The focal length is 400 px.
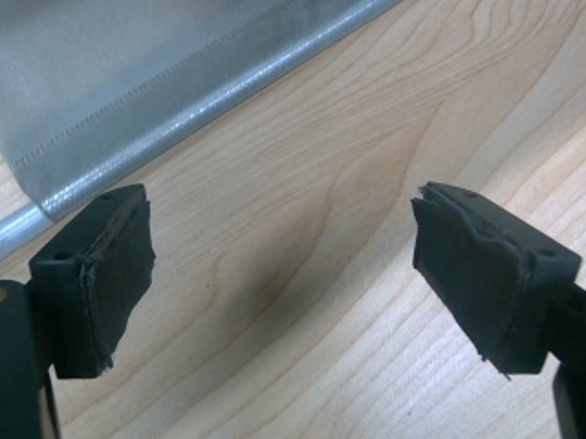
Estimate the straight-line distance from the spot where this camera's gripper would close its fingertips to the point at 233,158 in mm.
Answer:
55

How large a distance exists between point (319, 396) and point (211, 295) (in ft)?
0.17

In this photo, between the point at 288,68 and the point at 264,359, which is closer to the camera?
the point at 264,359

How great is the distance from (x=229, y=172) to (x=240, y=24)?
0.217 ft

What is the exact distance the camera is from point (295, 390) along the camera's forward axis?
13.7 cm

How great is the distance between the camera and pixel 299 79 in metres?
0.17

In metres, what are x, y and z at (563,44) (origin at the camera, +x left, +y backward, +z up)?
(-0.114, -0.179, 0.074)

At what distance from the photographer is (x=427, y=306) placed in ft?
0.48

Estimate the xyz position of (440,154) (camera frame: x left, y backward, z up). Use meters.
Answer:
(-0.058, -0.162, 0.026)

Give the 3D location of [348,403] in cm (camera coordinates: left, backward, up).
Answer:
(-1.9, -13.7, -6.3)

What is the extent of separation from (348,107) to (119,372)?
0.436 feet

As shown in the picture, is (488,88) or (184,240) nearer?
(184,240)

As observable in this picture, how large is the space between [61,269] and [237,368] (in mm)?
85

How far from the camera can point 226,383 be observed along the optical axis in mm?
136

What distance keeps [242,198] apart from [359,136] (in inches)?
2.09

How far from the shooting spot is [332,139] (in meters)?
0.16

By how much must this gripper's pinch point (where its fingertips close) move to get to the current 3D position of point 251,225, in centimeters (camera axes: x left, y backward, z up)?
(1.1, -4.2, -0.7)

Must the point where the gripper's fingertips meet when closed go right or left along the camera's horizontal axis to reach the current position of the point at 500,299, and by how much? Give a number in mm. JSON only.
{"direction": "right", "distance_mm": 44}

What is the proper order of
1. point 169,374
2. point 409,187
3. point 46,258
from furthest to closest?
point 409,187
point 169,374
point 46,258

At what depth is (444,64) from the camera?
172mm

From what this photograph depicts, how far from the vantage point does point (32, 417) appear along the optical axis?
4.6 cm

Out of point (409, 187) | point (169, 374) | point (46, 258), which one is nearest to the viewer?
point (46, 258)

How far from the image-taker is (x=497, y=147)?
0.540 feet

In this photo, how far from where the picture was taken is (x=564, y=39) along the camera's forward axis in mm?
179

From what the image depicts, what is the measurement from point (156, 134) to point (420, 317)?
0.12 metres

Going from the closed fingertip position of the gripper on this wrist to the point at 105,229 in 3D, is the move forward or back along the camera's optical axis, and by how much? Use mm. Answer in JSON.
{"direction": "back", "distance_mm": 28}
